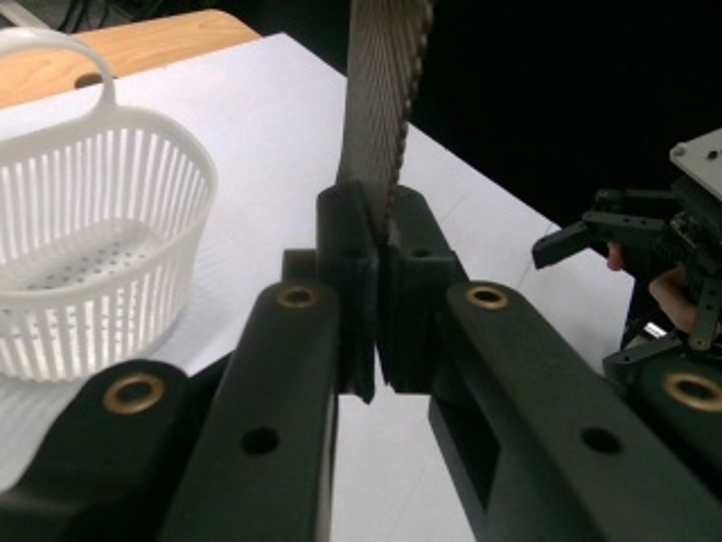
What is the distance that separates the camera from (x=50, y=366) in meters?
0.23

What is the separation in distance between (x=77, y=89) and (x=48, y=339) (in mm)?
275

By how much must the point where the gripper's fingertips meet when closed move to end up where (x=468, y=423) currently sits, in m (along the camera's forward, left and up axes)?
(-0.028, -0.019, -0.029)

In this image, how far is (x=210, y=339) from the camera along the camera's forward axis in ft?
0.98

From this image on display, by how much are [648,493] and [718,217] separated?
11.02 inches

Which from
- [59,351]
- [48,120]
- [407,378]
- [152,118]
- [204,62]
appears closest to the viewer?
[407,378]

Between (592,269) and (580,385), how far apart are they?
0.51 metres

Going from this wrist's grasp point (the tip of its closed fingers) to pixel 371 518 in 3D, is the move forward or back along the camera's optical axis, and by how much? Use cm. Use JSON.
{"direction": "forward", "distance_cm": 16.2}

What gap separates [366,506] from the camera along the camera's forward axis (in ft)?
0.90

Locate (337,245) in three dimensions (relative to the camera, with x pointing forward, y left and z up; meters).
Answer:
(0.091, 0.005, 0.005)

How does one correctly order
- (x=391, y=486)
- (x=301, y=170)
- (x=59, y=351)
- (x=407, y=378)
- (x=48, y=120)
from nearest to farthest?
1. (x=407, y=378)
2. (x=59, y=351)
3. (x=391, y=486)
4. (x=48, y=120)
5. (x=301, y=170)

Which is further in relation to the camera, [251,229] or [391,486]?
[251,229]

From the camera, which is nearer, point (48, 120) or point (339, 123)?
point (48, 120)

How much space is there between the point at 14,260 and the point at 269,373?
0.890 ft

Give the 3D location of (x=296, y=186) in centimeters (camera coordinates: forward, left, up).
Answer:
(42.3, 5.6, 7.3)

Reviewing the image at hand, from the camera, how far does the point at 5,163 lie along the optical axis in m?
0.22

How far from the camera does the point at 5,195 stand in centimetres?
22.8

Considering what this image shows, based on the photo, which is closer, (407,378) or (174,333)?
(407,378)

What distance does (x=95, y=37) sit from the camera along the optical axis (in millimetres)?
476

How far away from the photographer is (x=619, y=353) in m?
0.28

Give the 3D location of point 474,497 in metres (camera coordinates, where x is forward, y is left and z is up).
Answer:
(0.073, -0.017, -0.034)

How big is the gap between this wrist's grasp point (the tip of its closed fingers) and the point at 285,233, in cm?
27.9

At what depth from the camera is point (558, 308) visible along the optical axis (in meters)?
0.46

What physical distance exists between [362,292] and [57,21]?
73.24 inches

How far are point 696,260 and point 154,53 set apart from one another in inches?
20.12

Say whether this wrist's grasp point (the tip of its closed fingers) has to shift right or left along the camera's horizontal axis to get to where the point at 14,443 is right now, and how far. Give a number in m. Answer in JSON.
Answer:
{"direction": "left", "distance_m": 0.163}

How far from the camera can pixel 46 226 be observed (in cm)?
26.7
